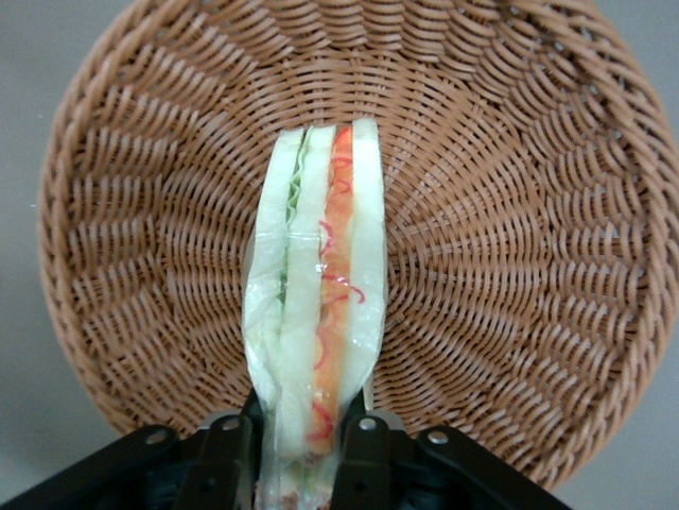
Q: Can you see the triangular pale-bread sandwich?
A: Yes
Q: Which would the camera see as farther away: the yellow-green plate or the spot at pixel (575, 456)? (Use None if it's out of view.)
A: None
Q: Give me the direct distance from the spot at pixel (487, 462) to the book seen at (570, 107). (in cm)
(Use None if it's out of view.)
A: None
Q: Estimate the camera's range to the spot at pixel (293, 54). (in cm)
A: 20.6 cm
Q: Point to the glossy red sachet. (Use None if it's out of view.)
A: None
